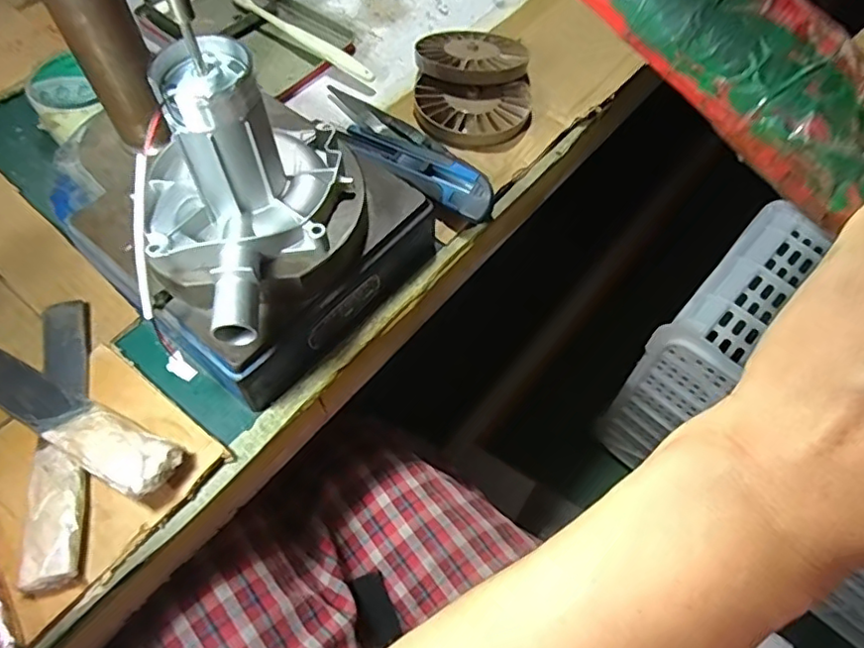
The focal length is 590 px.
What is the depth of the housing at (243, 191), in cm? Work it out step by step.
Edges: (236, 40), (236, 347)
Physical size parallel to the image plane ≈ 16.0 cm
Size in the image = 347 − 40 = 307 px
Distance from the camera = focal length × physical size / size in the image = 590 × 16.0 / 307 = 30.7 cm
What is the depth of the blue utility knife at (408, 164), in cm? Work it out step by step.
Edges: (348, 126), (492, 207)
Physical size parallel to the image plane ≈ 13.0 cm
Size in the image = √((492 − 348)² + (207 − 126)²) = 165 px
Distance from the camera = focal length × physical size / size in the image = 590 × 13.0 / 165 = 46.5 cm
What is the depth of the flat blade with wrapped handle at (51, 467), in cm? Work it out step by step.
Edges: (74, 301), (47, 592)
Physical size parallel to the image plane ≈ 17.9 cm
Size in the image = √((74 − 47)² + (592 − 301)²) = 292 px
Distance from the camera = focal length × physical size / size in the image = 590 × 17.9 / 292 = 36.2 cm
